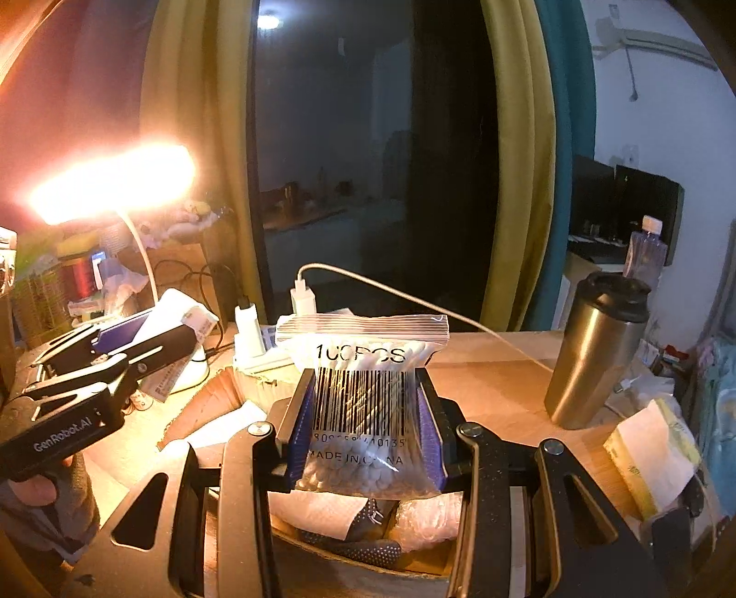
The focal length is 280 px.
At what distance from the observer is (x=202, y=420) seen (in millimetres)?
236

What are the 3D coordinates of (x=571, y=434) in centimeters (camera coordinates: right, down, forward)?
(23.5, 15.2, 23.1)

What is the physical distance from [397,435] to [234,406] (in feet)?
0.831

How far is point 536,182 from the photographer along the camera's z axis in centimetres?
66.4

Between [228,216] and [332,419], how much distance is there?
456 millimetres

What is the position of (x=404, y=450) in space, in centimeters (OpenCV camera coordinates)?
(1.4, 5.4, 9.1)

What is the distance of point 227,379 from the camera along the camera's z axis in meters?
0.270

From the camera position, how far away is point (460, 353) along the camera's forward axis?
391mm

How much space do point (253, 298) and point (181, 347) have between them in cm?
41.6

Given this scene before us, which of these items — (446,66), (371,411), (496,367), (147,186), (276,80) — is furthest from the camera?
(446,66)

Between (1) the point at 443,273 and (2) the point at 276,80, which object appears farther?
(1) the point at 443,273

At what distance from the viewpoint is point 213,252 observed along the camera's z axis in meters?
0.409

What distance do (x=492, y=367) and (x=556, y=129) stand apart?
0.780 metres

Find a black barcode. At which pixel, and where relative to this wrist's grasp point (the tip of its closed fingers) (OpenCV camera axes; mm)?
(363,400), offset (-1, 2, -23)

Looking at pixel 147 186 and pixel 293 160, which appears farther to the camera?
pixel 293 160

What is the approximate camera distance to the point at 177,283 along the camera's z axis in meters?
0.359

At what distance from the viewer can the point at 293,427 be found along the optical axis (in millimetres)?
80

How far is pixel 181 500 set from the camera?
4.4cm

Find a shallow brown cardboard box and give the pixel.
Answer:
[423, 562]
